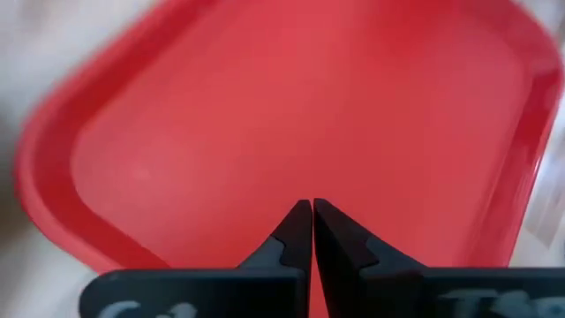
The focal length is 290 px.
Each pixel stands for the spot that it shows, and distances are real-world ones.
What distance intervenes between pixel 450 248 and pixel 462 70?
0.187 m

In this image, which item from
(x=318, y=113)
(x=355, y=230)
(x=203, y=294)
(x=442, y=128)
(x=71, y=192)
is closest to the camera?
(x=203, y=294)

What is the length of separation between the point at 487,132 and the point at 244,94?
251 millimetres

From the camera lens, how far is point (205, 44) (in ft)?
0.754

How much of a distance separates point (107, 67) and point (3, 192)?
0.328 ft

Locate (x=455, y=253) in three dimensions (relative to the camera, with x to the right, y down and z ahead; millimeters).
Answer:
(152, 81, 253)

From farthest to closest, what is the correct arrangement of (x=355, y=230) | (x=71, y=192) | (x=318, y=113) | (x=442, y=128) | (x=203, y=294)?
(x=442, y=128)
(x=318, y=113)
(x=71, y=192)
(x=355, y=230)
(x=203, y=294)

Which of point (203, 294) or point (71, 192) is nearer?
point (203, 294)

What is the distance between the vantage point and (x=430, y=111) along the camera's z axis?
0.916 feet

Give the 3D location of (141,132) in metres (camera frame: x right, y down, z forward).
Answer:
(-0.102, -0.021, 0.203)

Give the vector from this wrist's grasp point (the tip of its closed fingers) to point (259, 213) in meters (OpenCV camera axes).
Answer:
(-0.030, 0.019, 0.105)

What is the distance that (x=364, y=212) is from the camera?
0.780ft

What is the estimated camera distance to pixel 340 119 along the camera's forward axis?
250 millimetres

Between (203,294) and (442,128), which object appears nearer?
(203,294)

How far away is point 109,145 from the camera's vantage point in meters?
0.195

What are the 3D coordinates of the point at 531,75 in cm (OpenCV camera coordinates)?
(28.6, -10.1, 32.9)

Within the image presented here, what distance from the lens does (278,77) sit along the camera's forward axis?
0.242m

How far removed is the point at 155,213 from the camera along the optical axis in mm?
194

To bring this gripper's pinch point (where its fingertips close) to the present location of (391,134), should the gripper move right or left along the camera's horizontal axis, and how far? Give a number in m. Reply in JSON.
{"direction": "right", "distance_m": 0.087}

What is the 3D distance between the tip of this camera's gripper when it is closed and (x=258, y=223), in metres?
0.110

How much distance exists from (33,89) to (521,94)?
456 millimetres

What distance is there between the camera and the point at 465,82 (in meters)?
0.300

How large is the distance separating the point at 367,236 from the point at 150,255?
16.1 centimetres

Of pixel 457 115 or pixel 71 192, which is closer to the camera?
pixel 71 192

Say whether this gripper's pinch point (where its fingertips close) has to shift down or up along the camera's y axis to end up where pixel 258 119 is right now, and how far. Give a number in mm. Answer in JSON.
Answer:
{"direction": "up", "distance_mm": 53}

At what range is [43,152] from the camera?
173 mm

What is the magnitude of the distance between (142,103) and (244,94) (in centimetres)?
7.6
